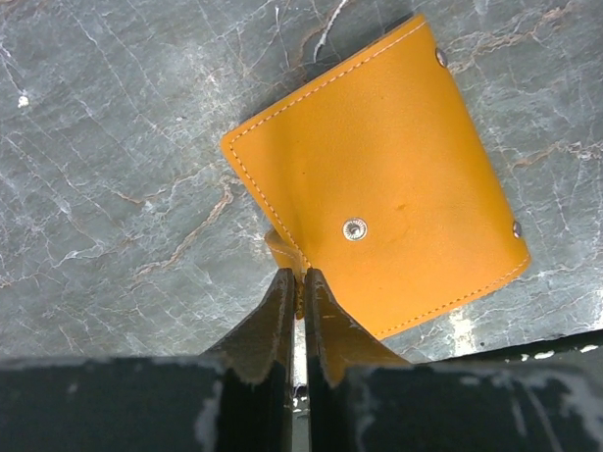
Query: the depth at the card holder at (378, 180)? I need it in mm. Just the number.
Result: 147
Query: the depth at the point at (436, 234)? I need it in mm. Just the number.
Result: 155
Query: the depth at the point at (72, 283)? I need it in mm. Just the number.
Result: 190
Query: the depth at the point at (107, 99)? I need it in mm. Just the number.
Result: 156
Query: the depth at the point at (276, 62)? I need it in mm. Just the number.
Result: 150
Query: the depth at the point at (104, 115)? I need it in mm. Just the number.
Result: 159
